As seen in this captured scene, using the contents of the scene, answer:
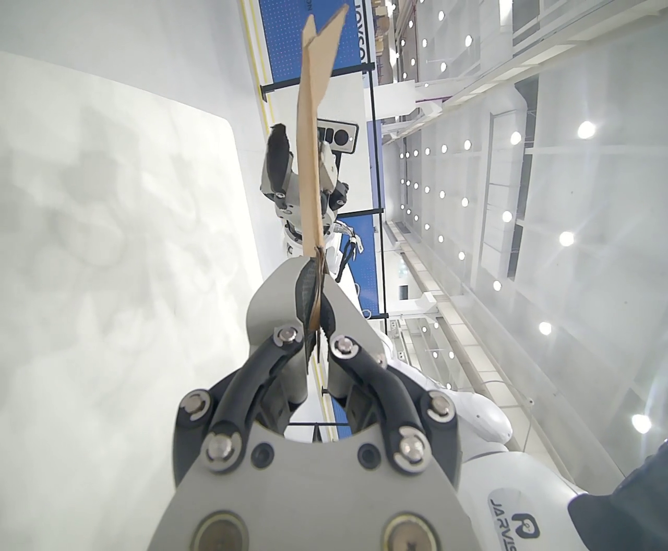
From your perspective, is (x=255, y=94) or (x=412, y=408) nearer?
(x=412, y=408)

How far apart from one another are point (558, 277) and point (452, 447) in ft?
16.953

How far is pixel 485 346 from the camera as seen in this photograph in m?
5.368

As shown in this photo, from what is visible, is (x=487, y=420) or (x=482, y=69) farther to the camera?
(x=482, y=69)

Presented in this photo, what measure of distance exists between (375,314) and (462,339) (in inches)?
133.52

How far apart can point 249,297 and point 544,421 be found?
5767 millimetres

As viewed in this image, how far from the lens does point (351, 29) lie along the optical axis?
2.323 meters

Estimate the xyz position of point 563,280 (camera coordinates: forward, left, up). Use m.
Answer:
(3.605, -3.727, -0.011)

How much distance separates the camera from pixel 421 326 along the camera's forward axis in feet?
21.945

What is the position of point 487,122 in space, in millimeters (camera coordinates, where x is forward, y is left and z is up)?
(4706, -3329, 3117)

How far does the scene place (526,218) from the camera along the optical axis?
13.580ft

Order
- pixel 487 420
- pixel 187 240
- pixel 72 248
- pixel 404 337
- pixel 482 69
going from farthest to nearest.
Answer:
pixel 404 337
pixel 482 69
pixel 487 420
pixel 187 240
pixel 72 248

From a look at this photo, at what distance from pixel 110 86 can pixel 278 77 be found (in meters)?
3.001

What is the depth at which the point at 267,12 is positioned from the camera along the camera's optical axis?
232.0 centimetres

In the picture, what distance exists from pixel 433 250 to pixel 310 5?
613.3cm

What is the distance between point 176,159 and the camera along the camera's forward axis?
14.95 inches

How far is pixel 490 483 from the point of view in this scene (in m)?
0.353

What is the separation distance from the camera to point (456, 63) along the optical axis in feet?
16.035

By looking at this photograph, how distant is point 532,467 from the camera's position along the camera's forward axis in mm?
375

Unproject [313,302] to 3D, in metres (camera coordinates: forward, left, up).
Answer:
(0.118, 0.002, -0.010)

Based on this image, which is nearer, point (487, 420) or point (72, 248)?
point (72, 248)

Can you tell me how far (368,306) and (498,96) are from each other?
471.7cm

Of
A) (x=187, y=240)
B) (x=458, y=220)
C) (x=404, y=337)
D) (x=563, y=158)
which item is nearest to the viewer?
(x=187, y=240)
